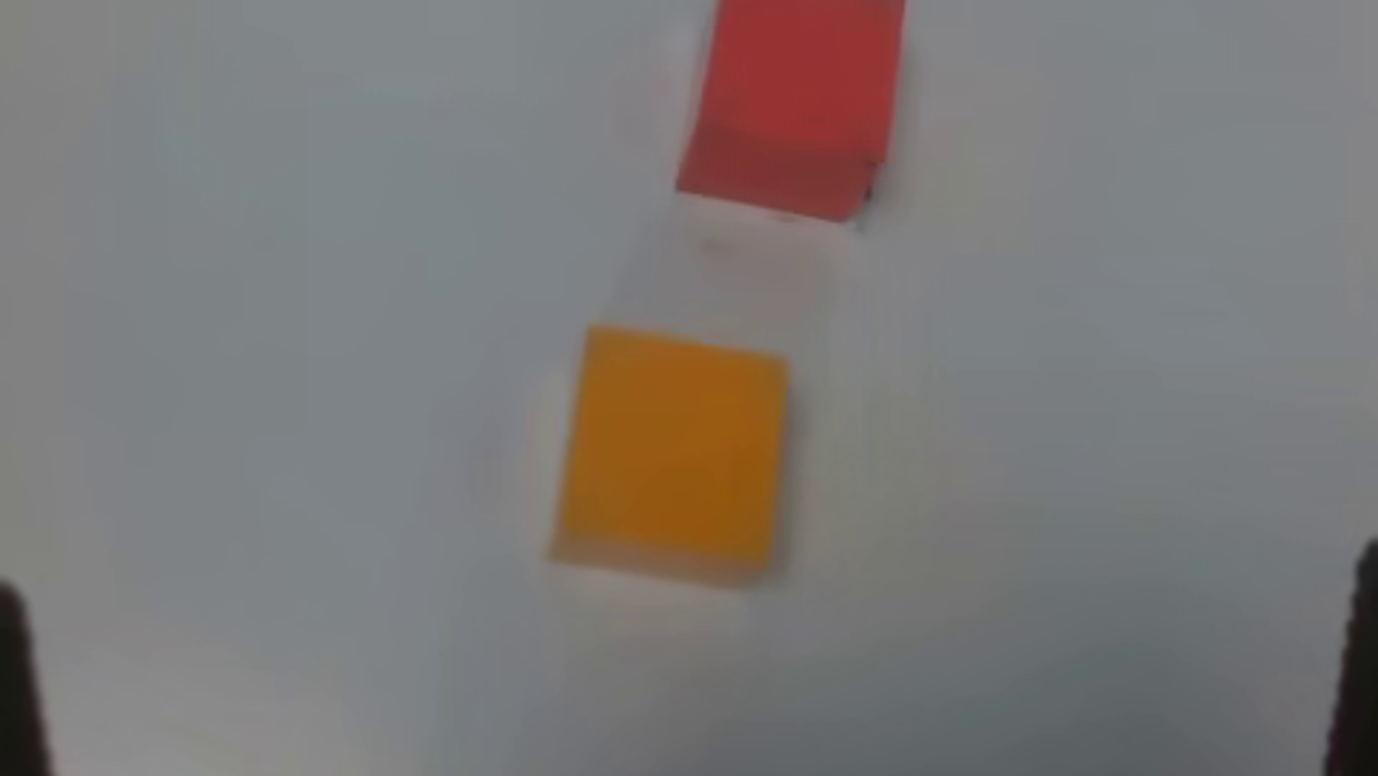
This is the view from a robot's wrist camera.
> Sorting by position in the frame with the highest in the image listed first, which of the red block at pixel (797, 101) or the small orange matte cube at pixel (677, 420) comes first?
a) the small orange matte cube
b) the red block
b
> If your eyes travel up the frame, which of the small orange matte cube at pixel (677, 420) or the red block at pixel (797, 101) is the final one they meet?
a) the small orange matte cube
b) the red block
b
